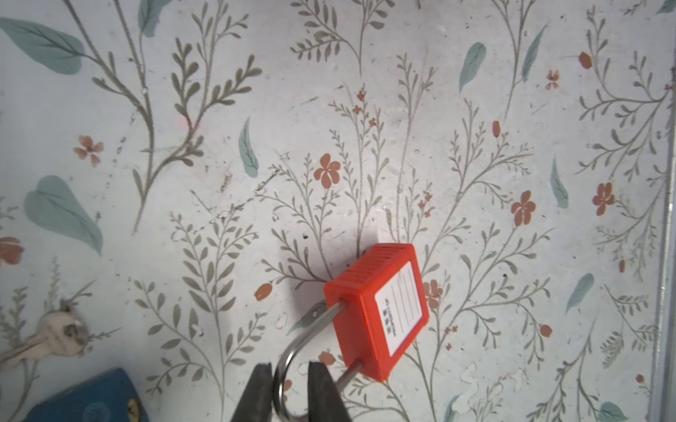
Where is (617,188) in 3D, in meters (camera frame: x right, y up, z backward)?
(0.174, 0.013, -0.214)

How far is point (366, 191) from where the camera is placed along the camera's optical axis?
14.7 centimetres

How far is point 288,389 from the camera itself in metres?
0.14

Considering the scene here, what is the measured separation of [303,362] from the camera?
0.465 ft

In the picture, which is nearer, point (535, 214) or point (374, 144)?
point (374, 144)

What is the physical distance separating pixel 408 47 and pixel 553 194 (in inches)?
4.85

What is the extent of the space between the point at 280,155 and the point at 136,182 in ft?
0.20

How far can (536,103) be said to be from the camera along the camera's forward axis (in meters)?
0.18

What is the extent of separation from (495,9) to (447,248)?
120mm

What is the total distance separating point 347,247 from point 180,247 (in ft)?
0.26

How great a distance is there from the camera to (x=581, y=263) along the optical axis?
0.686ft

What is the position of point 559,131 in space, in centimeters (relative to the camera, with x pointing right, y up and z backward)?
(12.7, 4.3, -19.1)

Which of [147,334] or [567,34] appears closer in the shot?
[147,334]

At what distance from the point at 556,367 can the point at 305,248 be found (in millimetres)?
192

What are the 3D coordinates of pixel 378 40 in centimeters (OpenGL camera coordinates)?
(1.8, 7.7, -14.2)

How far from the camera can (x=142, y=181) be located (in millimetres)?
107

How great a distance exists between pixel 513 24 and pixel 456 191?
88mm

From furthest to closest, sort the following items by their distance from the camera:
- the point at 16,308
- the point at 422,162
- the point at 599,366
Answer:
the point at 599,366 → the point at 422,162 → the point at 16,308

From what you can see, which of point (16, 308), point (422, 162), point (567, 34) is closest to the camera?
point (16, 308)

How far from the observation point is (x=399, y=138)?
15.1cm

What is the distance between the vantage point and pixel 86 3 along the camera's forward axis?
0.10m

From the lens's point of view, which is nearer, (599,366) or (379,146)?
(379,146)

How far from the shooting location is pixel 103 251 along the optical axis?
0.10 m
